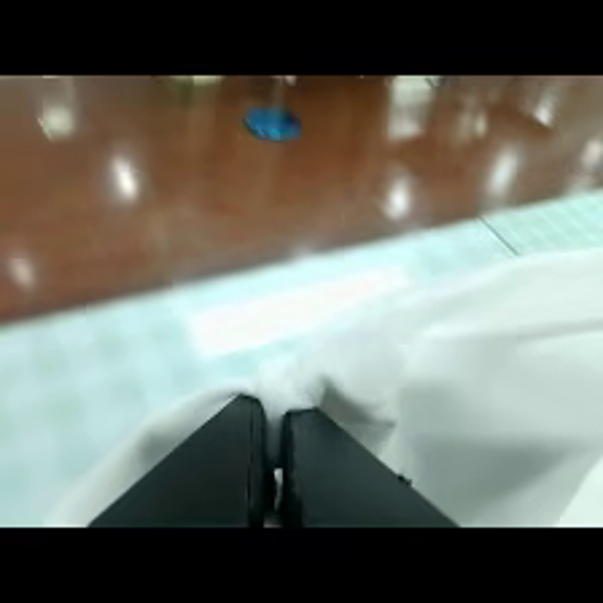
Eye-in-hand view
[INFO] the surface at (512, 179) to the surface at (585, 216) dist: 15cm
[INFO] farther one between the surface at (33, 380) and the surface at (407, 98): the surface at (407, 98)
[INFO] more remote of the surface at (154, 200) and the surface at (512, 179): the surface at (512, 179)
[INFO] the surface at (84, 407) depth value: 76cm
